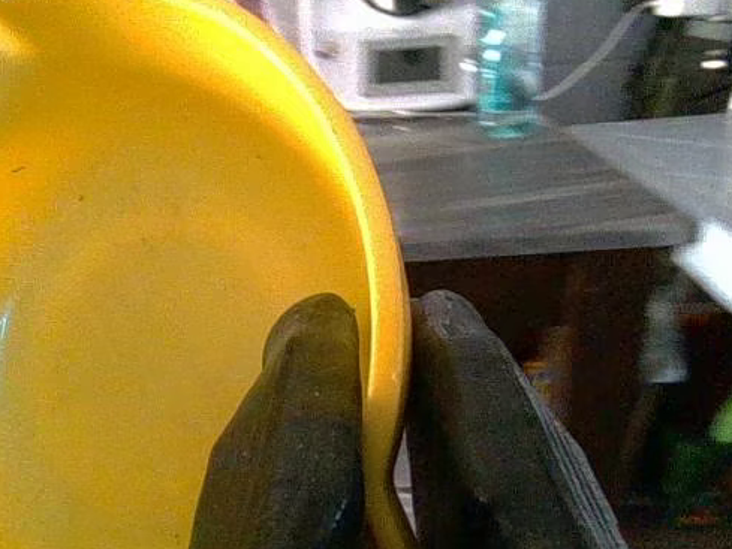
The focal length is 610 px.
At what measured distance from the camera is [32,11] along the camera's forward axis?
10.0cm

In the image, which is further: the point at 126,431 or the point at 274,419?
the point at 126,431

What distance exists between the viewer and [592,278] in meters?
0.455

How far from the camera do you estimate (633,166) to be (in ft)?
1.933

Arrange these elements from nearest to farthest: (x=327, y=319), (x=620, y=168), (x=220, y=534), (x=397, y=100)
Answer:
(x=220, y=534), (x=327, y=319), (x=620, y=168), (x=397, y=100)

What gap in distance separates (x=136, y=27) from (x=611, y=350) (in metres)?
0.472

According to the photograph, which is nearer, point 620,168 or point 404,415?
point 404,415

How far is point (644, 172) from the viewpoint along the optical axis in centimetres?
56.5

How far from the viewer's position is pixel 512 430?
0.208ft

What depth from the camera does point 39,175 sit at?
0.134 meters

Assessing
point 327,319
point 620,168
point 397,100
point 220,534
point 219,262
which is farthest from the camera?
point 397,100

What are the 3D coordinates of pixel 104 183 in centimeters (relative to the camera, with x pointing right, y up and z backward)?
(-5.9, 2.0, -13.2)

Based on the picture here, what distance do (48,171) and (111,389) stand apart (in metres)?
0.052

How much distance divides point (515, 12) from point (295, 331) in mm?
654

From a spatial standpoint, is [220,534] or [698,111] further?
[698,111]

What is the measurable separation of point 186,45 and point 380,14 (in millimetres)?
792

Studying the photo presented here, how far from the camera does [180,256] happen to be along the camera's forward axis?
128mm

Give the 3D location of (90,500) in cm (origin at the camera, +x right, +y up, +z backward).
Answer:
(-6.1, -5.0, -12.9)

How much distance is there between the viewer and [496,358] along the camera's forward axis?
0.072 meters

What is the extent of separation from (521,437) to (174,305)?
0.087 m

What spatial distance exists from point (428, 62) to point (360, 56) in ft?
0.303

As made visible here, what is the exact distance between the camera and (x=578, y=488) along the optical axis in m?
0.061

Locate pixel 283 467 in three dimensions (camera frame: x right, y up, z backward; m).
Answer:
(-0.008, -0.019, -0.060)
